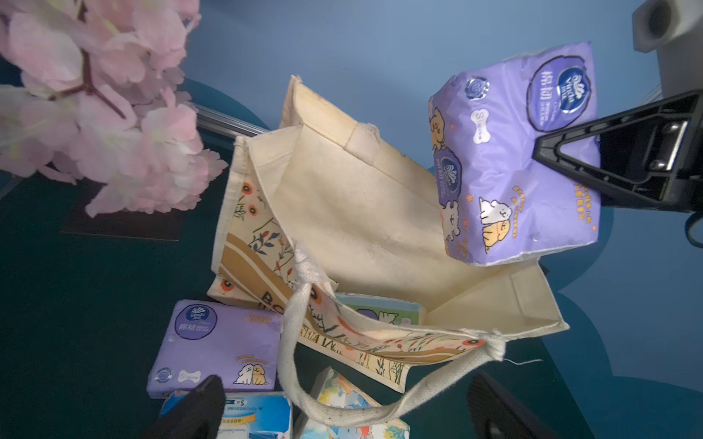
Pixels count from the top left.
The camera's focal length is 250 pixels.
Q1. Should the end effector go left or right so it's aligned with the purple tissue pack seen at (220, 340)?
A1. left

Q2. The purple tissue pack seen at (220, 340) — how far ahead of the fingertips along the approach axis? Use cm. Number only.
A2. 14.0

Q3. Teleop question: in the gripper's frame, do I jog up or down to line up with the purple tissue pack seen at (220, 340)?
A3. down

